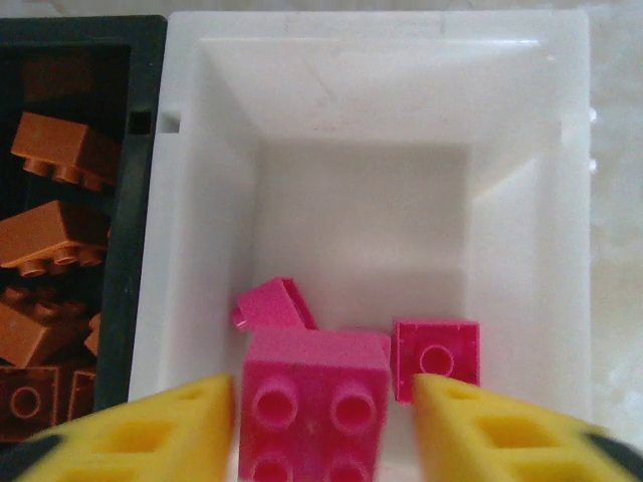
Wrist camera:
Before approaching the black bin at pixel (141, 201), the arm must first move 52 mm left and 35 mm up.
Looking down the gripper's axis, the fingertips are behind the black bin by 39 mm.
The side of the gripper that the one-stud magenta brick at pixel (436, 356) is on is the right.
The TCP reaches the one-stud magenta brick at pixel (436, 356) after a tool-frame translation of 44 mm right, 34 mm down and 50 mm forward.
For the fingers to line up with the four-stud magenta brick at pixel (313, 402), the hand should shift 2 mm left.
